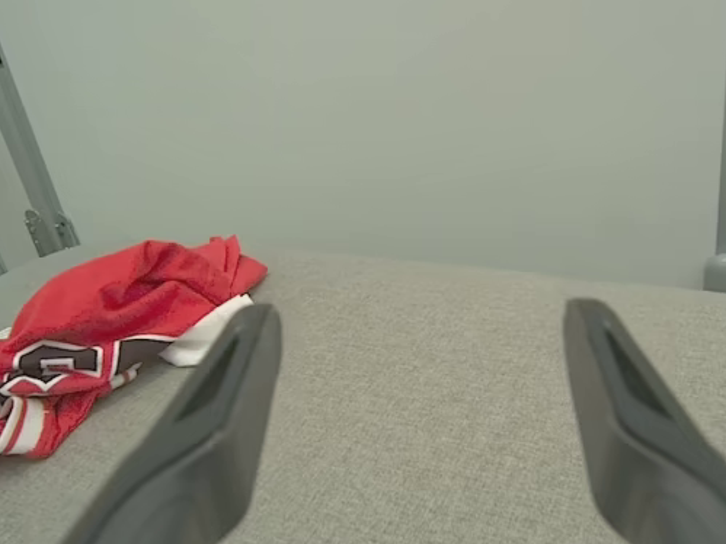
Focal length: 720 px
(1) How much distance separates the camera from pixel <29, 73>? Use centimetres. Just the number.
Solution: 101.5
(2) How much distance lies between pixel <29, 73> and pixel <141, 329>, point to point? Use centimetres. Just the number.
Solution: 76.3
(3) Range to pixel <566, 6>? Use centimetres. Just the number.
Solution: 64.7
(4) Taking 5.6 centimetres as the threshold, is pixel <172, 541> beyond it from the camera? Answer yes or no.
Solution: yes
